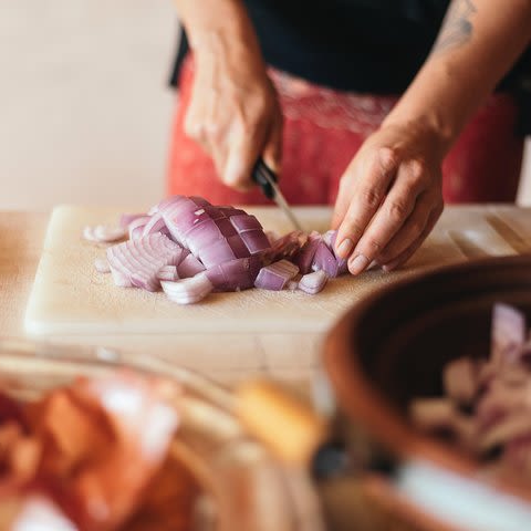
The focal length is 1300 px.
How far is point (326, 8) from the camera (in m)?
1.238
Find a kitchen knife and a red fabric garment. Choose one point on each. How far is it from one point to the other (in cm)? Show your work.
Kitchen knife: pixel (273, 190), depth ≈ 103.6 cm
Red fabric garment: pixel (340, 139), depth ≈ 125.0 cm
Gap across the image ≈ 8.8 cm
Depth gap = 125.0 − 103.6 = 21.4 cm
Straight-line distance = √(gap across the image² + depth gap²) = √(8.8² + 21.4²) = 23.1 cm
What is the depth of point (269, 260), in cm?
94.3
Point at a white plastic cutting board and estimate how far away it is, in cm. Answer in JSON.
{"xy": [215, 315], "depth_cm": 87.8}
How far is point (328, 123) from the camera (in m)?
1.254
